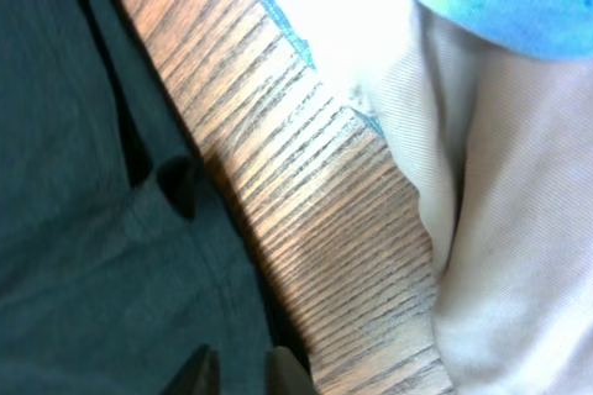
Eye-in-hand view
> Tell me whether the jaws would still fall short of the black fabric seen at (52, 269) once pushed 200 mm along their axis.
no
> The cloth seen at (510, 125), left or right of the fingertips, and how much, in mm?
right: 46 mm
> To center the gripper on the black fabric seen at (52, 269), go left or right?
left
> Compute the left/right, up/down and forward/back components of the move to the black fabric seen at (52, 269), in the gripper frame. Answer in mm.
left: 83 mm, then down: 22 mm, then forward: 79 mm
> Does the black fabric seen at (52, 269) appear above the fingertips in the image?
yes
